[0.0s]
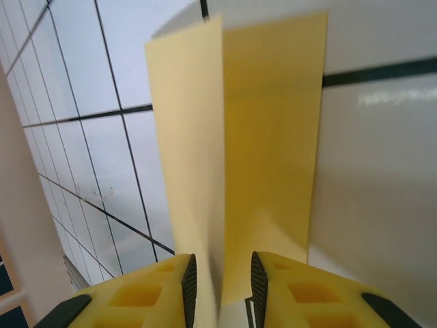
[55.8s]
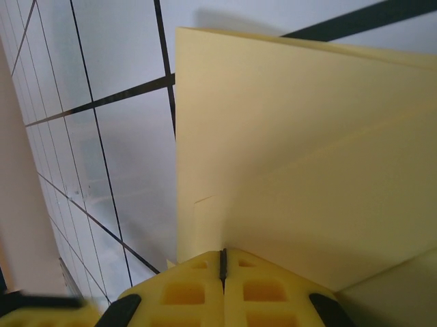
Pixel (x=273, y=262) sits 3.1 inches from the camera.
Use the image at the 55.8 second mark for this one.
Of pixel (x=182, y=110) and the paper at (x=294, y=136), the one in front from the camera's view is the paper at (x=294, y=136).
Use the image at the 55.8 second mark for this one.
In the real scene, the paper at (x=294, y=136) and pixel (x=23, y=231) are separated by 28.7 inches, point to point.
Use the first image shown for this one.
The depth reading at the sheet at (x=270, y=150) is 3.8 inches.
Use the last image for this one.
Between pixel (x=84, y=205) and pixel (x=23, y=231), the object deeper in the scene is pixel (x=23, y=231).
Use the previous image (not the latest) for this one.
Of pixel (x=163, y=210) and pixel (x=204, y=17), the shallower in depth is pixel (x=204, y=17).
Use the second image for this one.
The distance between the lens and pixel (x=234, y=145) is 3.1 inches.
